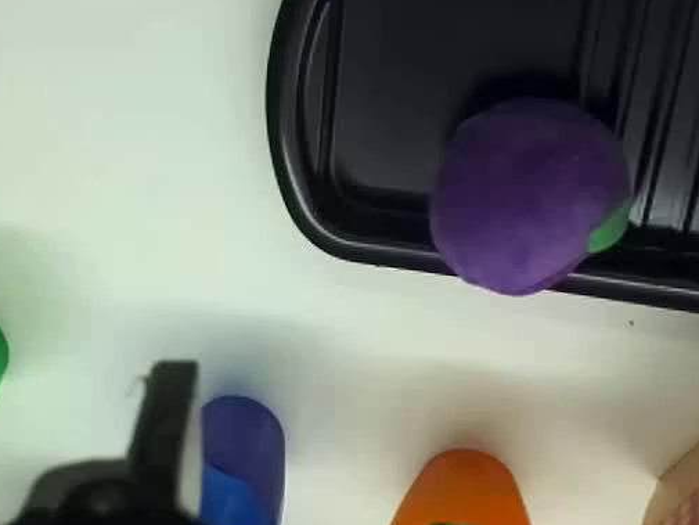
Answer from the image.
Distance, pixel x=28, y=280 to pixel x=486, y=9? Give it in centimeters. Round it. 27cm
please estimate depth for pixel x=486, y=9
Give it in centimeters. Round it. 44cm
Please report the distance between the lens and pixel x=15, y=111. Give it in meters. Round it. 0.49m
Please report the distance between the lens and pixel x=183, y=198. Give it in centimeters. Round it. 50cm
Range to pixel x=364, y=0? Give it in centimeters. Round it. 44cm
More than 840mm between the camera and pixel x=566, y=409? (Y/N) N
